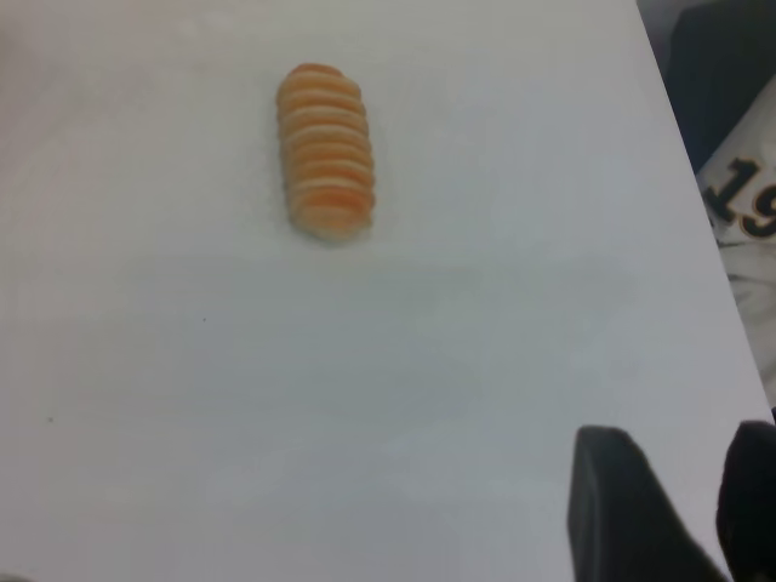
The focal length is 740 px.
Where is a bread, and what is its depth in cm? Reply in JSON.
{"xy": [326, 152], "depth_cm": 49.2}
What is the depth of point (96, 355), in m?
0.449
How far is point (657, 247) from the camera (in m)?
0.529
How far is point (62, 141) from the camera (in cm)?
53.1
